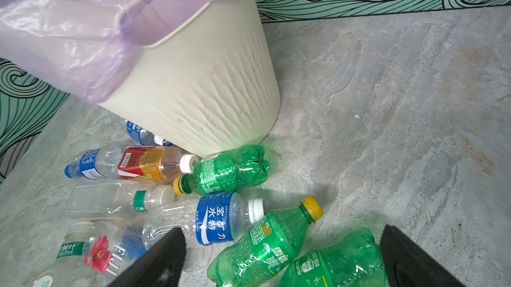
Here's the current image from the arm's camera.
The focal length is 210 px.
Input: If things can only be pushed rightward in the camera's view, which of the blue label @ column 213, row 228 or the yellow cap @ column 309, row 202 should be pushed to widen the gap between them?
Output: the yellow cap
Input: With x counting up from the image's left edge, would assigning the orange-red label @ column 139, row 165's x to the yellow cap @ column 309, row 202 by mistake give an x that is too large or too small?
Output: too small
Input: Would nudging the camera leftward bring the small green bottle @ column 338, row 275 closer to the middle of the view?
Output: no
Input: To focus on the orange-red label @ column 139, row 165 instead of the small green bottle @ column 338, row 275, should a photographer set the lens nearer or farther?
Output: farther
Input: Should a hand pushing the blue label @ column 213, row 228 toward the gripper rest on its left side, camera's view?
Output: yes
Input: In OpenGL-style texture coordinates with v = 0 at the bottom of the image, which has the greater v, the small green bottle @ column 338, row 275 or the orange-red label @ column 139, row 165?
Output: the orange-red label
